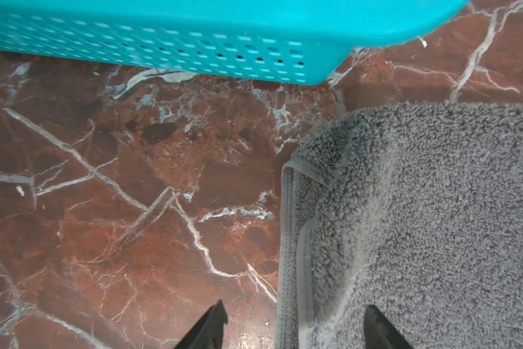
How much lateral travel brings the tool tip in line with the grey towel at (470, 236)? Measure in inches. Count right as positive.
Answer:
4.5
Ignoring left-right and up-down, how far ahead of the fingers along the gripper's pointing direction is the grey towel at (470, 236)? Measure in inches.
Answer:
1.9
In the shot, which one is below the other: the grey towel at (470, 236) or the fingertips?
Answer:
the fingertips
